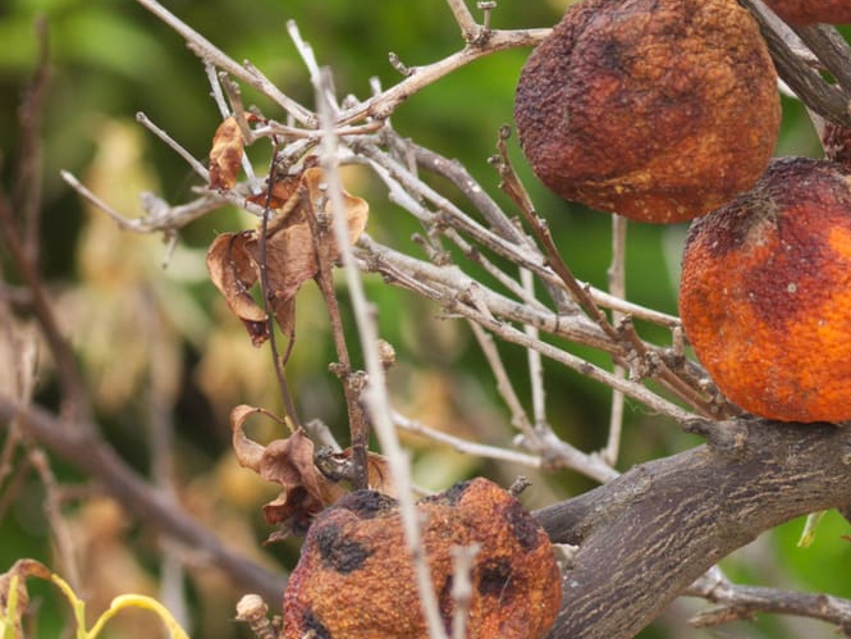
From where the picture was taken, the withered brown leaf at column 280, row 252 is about 58.5 centimetres away.
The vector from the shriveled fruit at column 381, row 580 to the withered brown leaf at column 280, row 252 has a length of 8.4 centimetres.
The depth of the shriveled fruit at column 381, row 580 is 54.6 centimetres.
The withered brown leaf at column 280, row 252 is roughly 2.3 centimetres across.
